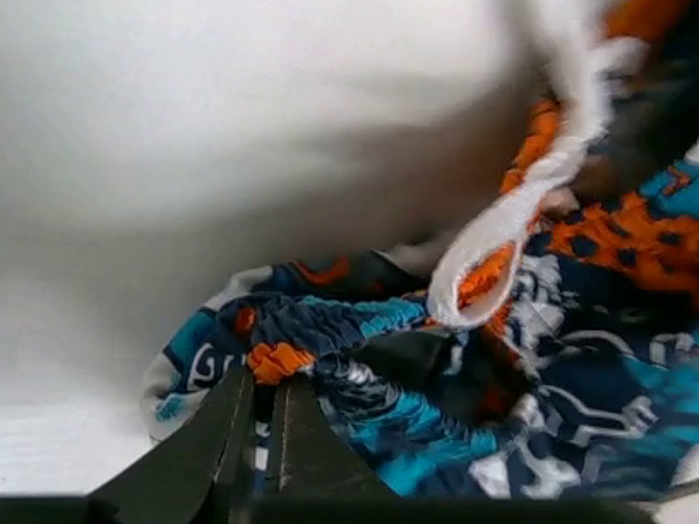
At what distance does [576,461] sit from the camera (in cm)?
20.9

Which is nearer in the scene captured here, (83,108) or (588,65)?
(83,108)

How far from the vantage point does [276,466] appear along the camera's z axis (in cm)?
8.9

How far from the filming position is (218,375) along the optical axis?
0.165 m

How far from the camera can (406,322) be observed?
0.531 feet

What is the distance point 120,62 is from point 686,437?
192 millimetres

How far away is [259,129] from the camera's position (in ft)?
0.570

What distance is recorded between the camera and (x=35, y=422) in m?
0.202

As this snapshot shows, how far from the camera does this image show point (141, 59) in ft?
0.483

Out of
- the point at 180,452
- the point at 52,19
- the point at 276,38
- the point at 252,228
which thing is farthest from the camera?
the point at 252,228

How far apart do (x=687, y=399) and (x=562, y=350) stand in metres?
0.038

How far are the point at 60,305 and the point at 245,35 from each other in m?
0.088

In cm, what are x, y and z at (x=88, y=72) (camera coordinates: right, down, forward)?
(-5.6, -4.1, 14.3)

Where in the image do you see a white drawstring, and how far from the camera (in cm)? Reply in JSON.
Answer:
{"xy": [513, 226], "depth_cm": 16.1}

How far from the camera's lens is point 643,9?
0.199 m

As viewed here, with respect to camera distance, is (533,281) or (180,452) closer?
(180,452)

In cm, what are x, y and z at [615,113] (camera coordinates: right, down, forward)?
(7.8, -4.3, 20.7)

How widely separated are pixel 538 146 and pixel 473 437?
8.2cm
